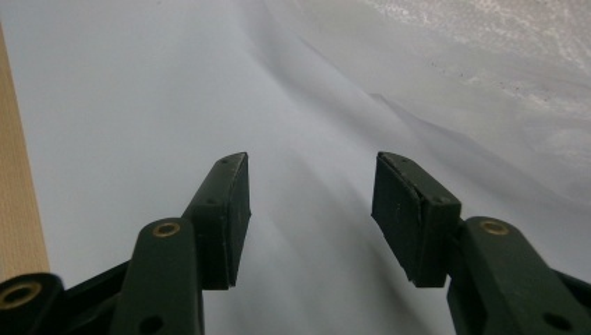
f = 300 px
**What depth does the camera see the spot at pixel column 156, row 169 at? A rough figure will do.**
14 centimetres.

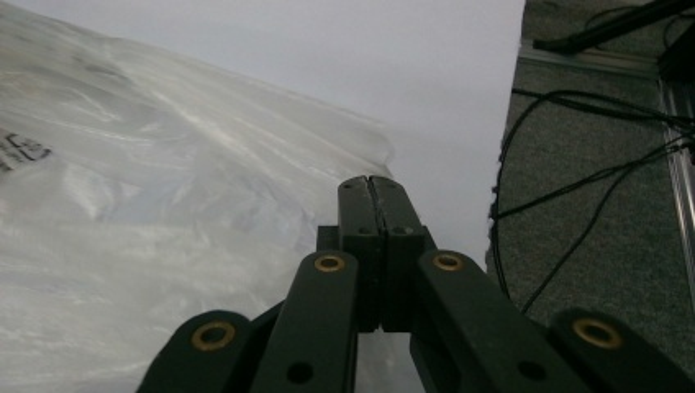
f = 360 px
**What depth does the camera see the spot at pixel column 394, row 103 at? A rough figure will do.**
15 centimetres.

